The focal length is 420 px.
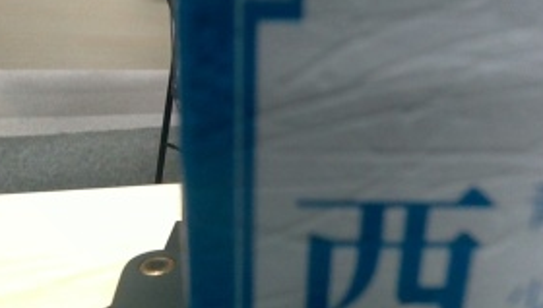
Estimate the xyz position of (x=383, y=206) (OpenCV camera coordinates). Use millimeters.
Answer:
(13, 6, 49)

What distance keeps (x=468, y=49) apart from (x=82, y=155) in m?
1.663

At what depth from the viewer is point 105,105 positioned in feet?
5.840

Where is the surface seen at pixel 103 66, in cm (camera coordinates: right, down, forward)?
(-62.1, -32.2, 155.2)

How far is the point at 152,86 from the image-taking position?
180.2 centimetres

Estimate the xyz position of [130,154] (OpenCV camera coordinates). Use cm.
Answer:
(-53.7, 0.1, 159.5)

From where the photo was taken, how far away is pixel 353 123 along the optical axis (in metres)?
0.047

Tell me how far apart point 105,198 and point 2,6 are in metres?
1.234

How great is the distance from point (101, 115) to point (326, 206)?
189.1 centimetres

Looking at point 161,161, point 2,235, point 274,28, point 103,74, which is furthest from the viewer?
point 103,74

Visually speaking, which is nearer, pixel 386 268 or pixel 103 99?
pixel 386 268

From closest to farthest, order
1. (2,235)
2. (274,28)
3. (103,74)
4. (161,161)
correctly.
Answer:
(274,28), (2,235), (161,161), (103,74)

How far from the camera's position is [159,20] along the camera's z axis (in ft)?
5.010

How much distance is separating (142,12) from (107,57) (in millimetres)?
209

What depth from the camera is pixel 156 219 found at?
41.5 cm

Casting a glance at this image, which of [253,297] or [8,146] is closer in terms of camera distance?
[253,297]

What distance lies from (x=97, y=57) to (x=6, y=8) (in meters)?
0.308

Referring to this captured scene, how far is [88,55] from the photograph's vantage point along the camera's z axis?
1.506 metres

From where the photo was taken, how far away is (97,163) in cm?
151.7

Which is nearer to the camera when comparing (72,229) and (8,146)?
(72,229)

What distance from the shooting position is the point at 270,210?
50 mm

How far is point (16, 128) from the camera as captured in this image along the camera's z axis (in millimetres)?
1607

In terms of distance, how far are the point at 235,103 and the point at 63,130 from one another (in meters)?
1.819
